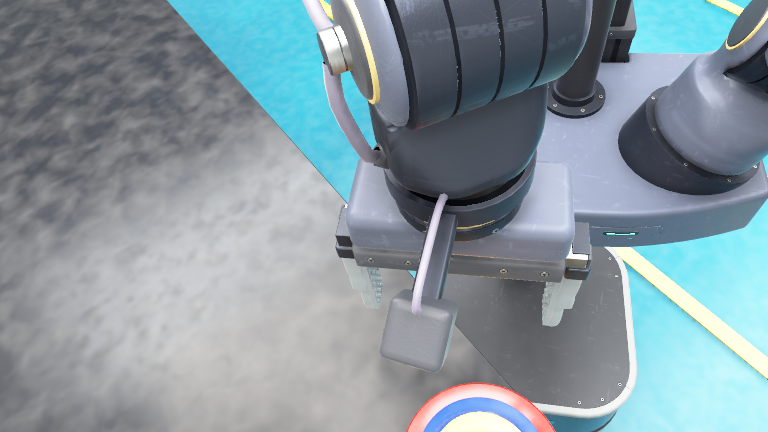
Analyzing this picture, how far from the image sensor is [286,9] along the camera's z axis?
2580 mm

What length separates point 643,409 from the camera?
4.580 ft

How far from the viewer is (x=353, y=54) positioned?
17.5 centimetres

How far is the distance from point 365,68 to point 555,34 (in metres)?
0.059

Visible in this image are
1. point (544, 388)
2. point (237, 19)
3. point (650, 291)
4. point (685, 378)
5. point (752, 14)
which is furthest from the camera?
point (237, 19)

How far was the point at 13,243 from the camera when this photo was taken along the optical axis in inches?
32.83

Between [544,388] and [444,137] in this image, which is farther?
[544,388]

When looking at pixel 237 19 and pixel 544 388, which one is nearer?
pixel 544 388

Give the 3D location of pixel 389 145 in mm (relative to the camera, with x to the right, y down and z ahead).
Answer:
(2, -27, 212)

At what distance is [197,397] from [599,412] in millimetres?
878

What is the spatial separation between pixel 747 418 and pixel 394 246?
1482mm

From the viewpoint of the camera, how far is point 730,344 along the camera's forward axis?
1454 millimetres

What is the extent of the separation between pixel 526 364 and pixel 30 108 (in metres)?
1.143

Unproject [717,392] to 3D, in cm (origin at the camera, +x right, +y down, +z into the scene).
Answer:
(85.4, 45.2, 139.8)

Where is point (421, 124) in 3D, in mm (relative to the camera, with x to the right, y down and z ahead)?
(13, -31, 182)

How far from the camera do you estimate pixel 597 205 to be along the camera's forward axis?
685 mm

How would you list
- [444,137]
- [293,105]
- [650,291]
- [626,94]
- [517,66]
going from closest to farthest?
[517,66] → [444,137] → [626,94] → [650,291] → [293,105]

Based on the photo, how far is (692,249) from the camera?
5.356ft

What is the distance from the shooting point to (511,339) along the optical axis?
1.283 m

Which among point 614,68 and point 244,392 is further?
point 614,68

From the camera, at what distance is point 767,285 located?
5.060ft

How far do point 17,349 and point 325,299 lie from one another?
0.418 meters

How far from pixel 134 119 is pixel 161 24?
0.273 m
